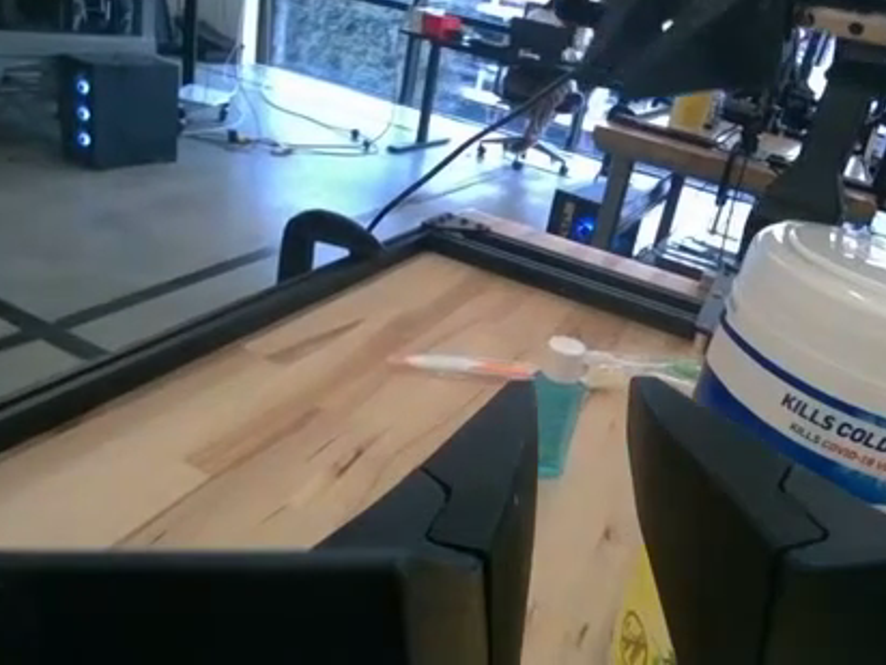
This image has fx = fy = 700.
From the fingertips, the distance to the small teal bottle comes to thirty centimetres.
